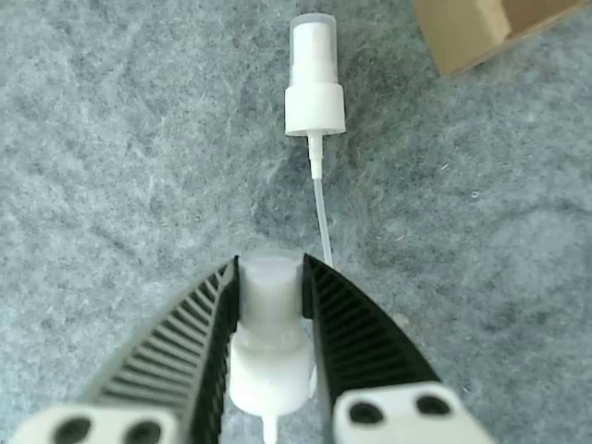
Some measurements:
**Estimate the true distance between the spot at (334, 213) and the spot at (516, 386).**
roughly 10.4 centimetres

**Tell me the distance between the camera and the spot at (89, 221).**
The depth is 17.3 centimetres.

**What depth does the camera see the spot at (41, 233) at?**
Its depth is about 17.6 centimetres.

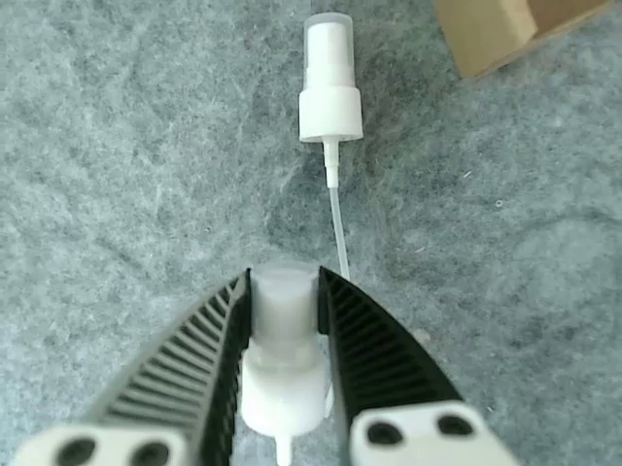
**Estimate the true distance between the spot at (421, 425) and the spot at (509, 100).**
roughly 12.4 centimetres

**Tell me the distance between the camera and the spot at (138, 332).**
The depth is 17.9 centimetres.

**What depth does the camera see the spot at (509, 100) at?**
Its depth is about 15.4 centimetres.

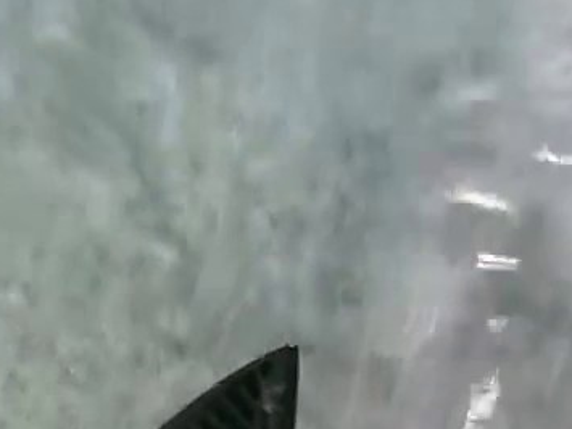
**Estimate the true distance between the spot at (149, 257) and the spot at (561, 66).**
roughly 7.8 centimetres

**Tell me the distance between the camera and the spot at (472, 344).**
The depth is 13.2 centimetres.

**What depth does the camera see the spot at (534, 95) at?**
Its depth is about 11.5 centimetres.

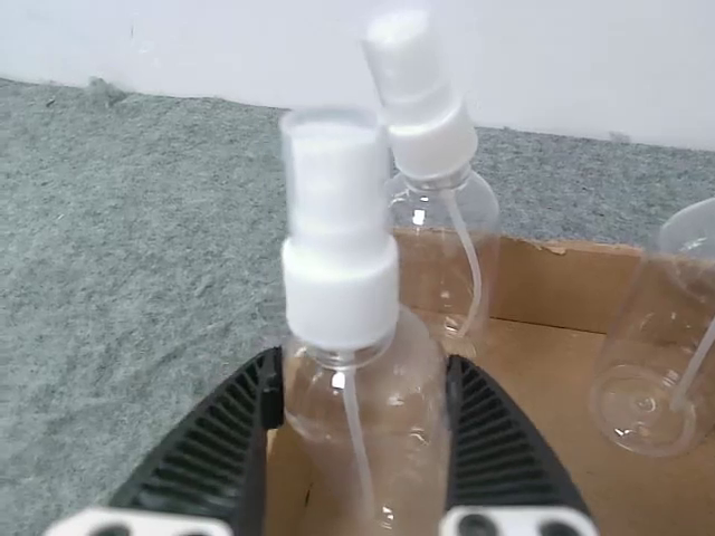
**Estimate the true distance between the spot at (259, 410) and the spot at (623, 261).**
roughly 14.6 centimetres

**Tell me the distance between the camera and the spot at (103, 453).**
The depth is 20.4 centimetres.

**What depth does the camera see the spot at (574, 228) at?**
Its depth is about 26.7 centimetres.

